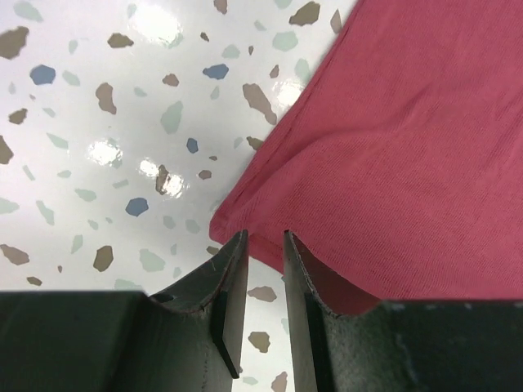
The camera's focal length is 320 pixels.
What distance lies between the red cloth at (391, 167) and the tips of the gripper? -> Estimated at 0.11 m.
